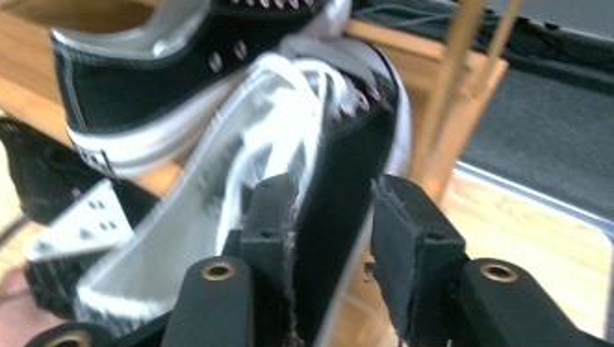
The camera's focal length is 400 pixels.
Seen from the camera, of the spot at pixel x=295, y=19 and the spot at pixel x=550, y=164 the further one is the spot at pixel x=550, y=164.
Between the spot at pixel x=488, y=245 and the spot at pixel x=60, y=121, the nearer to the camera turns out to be the spot at pixel x=60, y=121.
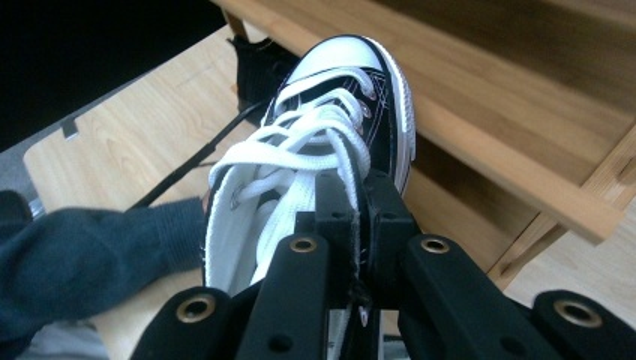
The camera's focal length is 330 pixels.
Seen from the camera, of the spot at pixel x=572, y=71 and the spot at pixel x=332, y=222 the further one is the spot at pixel x=572, y=71.
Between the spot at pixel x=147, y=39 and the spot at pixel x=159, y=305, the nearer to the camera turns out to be the spot at pixel x=159, y=305.
